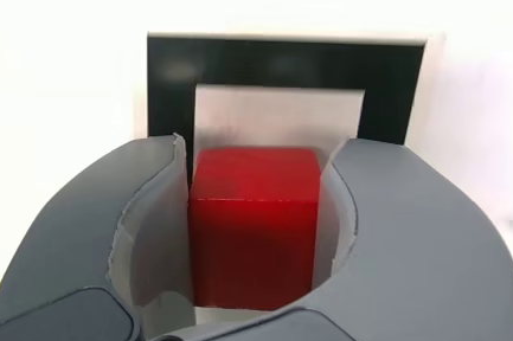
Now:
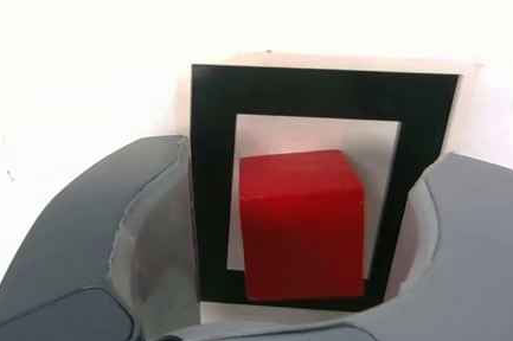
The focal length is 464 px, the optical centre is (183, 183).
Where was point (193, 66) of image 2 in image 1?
[151, 38]
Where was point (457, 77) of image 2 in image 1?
[423, 48]
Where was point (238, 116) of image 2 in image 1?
[197, 89]
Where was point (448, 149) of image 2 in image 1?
[415, 124]
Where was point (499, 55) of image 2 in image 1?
[465, 24]
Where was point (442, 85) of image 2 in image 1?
[408, 57]
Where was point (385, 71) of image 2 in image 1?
[349, 42]
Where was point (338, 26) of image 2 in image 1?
out of view
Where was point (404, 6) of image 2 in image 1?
out of view
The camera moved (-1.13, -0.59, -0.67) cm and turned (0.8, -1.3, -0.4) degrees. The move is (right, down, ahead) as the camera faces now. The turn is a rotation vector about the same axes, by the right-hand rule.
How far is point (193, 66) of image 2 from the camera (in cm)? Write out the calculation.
Match in image 1: (151, 38)
Lens distortion: small
Without the rotation = (151, 38) rotated by (-0.8, 1.3, 0.4) degrees = (163, 45)
Shift in x = 163 - 193 = -30 px
Pixels from centre = 163 - 183 = -20 px
Depth = (focal length · move right - pixels from centre · move ahead) / shift = (464 · (-1.13) - (-20) · (-0.67)) / (-30) = (-524.32 - 13.4) / (-30) = -537.72 / (-30) = 17.9 cm
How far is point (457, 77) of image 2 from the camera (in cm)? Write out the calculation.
Match in image 1: (423, 48)
Lens distortion: small
Without the rotation = (423, 48) rotated by (-0.8, 1.3, 0.4) degrees = (436, 55)
Shift in y = 55 - 77 = -22 px
Pixels from centre = 55 - 183 = -128 px
Depth = (focal length · move down - pixels from centre · move ahead) / shift = (464 · (-0.59) - (-128) · (-0.67)) / (-22) = (-273.76 - 85.76) / (-22) = -359.52 / (-22) = 16.3 cm
